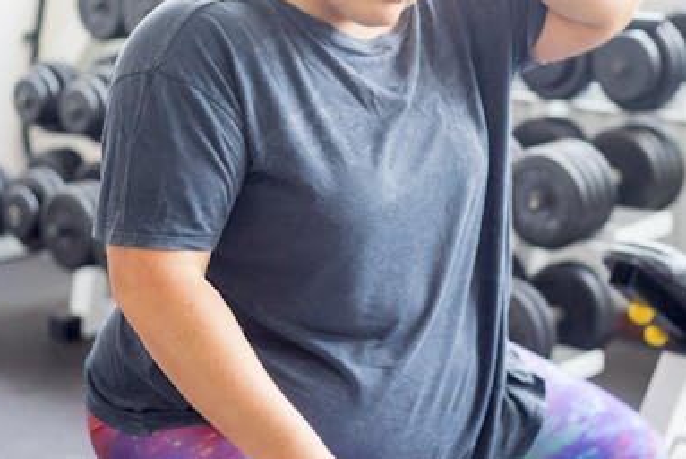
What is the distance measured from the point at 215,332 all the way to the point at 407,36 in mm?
363

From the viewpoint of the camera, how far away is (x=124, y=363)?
1.44 metres

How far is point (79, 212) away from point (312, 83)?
6.88 ft

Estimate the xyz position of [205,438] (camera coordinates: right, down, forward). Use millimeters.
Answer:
(-126, 190, 1410)

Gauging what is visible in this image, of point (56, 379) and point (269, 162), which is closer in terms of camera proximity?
point (269, 162)

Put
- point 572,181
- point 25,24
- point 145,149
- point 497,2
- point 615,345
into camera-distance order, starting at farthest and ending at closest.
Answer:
1. point 25,24
2. point 615,345
3. point 572,181
4. point 497,2
5. point 145,149

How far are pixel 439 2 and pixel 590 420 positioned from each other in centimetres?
46

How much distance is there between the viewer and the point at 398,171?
4.56 feet

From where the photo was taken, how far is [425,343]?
144cm

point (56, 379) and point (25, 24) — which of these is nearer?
point (56, 379)

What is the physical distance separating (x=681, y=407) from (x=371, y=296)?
2.61ft

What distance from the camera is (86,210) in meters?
3.37

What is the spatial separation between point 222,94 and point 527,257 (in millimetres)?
1983

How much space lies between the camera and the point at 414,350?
1423 millimetres

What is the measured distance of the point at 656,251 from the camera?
195cm

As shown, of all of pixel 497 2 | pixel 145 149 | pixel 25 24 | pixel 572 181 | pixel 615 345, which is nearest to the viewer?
pixel 145 149

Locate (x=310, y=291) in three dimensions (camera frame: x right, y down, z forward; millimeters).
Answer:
(-29, 55, 1371)

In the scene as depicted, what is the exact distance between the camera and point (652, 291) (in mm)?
1949

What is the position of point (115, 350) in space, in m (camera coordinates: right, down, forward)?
(-0.21, 0.11, 1.46)

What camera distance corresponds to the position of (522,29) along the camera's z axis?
5.06 feet

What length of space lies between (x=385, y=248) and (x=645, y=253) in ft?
2.16

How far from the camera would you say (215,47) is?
4.34ft

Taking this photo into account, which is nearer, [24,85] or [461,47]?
[461,47]
